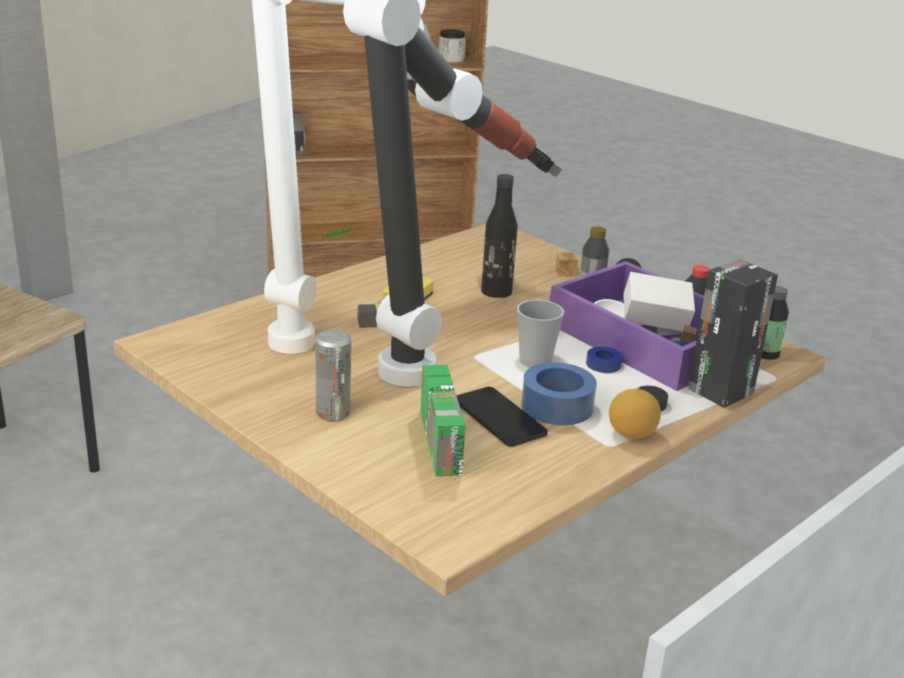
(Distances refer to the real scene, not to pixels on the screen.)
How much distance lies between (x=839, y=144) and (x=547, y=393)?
5.038m

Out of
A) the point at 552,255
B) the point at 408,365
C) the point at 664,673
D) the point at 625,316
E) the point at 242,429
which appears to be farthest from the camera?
the point at 552,255

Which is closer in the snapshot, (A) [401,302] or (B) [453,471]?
(B) [453,471]

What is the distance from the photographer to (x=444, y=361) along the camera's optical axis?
187.7cm

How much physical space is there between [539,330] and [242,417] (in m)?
0.499

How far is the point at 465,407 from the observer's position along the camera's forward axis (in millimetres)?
1733

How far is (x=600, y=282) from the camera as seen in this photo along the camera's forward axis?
81.32 inches

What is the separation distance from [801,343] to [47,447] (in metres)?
2.538

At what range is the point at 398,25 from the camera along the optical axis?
1.493m

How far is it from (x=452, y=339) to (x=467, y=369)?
11.0cm

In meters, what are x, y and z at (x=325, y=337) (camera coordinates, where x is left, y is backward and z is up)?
(0.186, -1.645, 0.003)

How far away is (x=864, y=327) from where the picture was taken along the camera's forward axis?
410.3cm

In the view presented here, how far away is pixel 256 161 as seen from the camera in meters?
5.405

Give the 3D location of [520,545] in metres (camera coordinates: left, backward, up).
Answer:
(-0.090, -1.470, -0.273)

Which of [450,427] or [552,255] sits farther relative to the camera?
[552,255]

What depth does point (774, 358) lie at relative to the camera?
1.946 meters

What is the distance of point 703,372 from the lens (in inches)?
70.84
